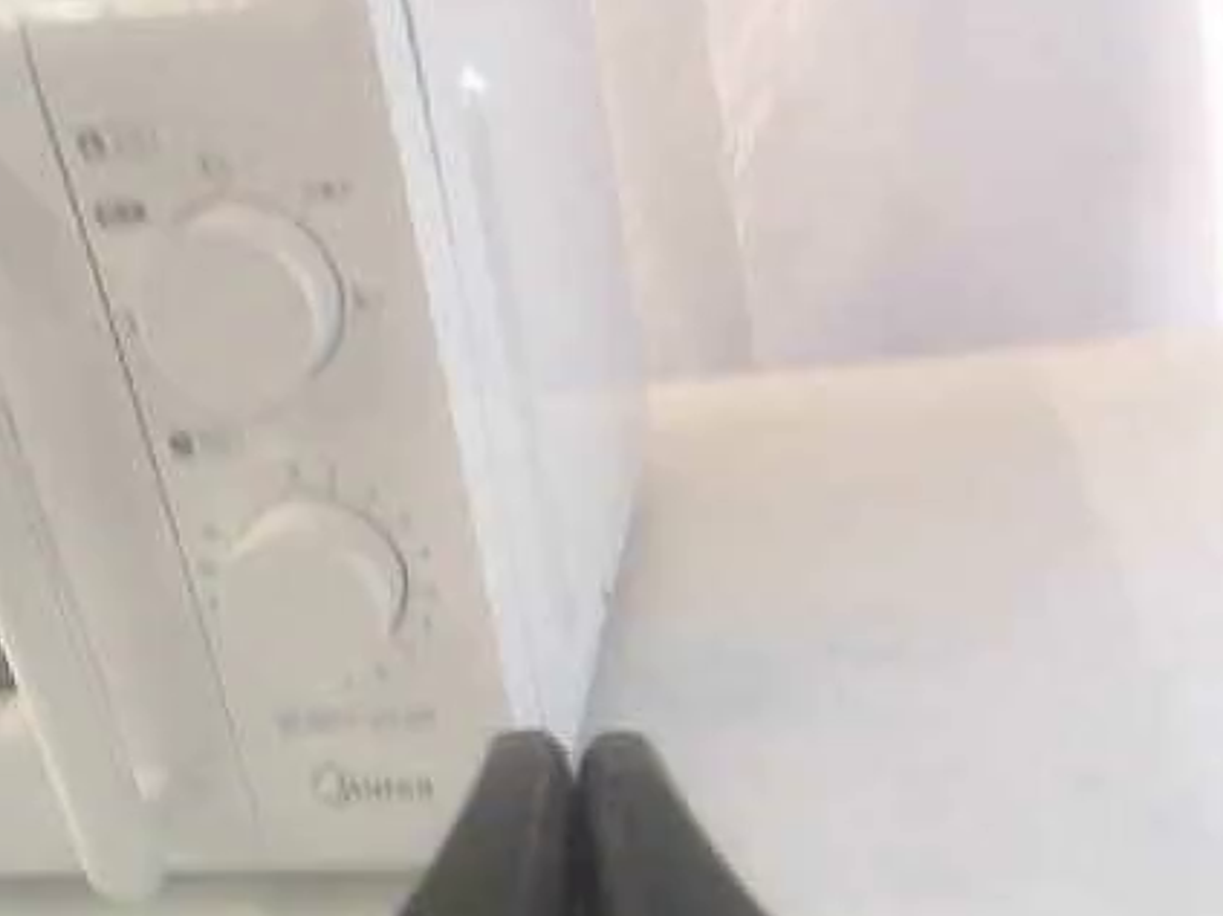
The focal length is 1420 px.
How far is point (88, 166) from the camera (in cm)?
32.8
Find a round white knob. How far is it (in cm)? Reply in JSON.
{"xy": [244, 299], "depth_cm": 33.2}
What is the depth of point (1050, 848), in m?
0.403
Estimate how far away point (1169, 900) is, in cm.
37.9
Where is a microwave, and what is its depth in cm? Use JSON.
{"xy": [134, 371], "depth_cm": 34.8}
